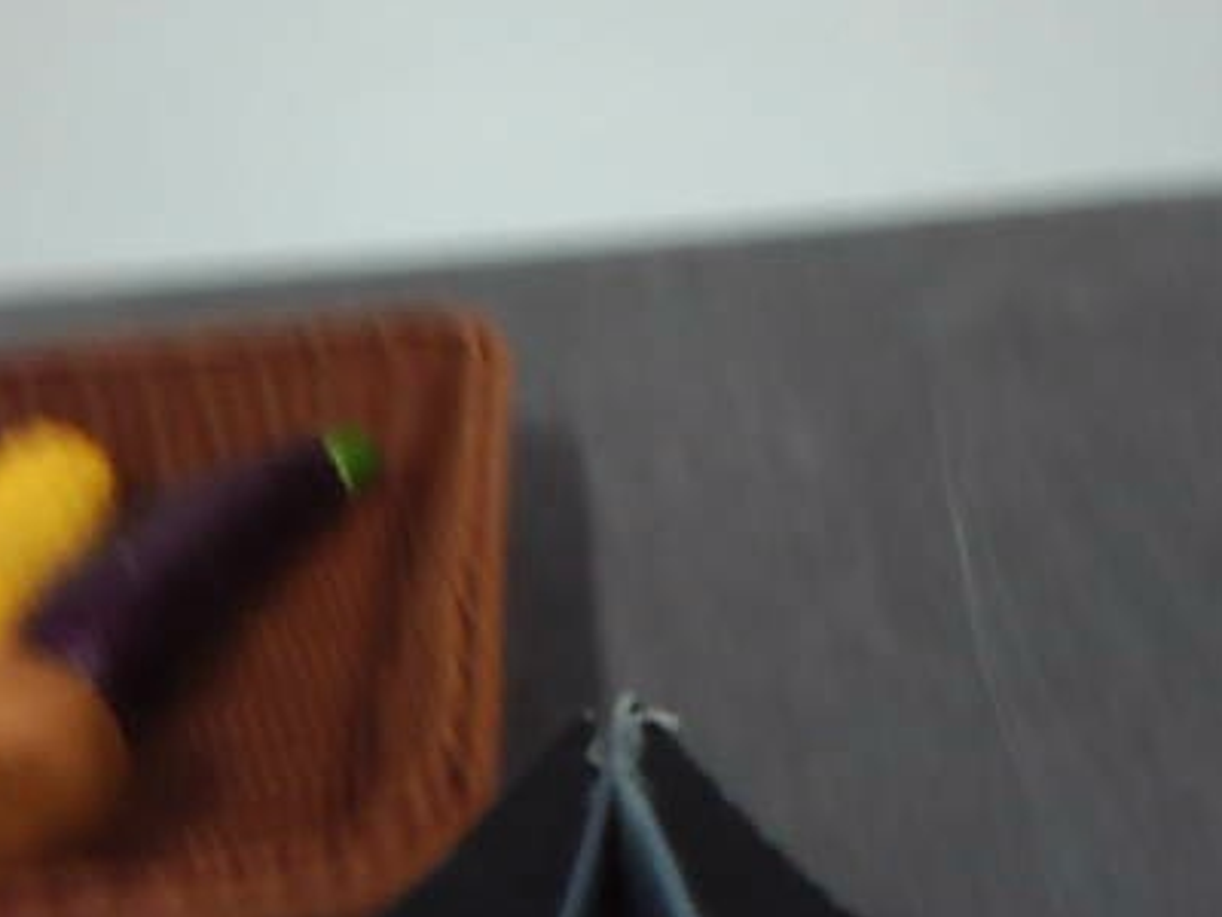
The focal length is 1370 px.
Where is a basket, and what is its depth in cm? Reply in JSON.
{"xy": [322, 759], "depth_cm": 34.3}
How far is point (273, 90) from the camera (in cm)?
70.1
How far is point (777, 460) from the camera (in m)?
0.491
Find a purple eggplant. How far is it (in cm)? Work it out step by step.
Pixel: (172, 573)
Edge pixels: (159, 501), (248, 588)
Span in pixels = sqrt((248 - 159)^2 + (588 - 501)^2) = 124 px
Real span ≈ 3.4 cm
Depth = focal length * real span / span in pixels = 1370 * 3.4 / 124 = 37.6 cm
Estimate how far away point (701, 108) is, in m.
0.722
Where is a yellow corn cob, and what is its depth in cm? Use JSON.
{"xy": [32, 505], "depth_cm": 39.0}
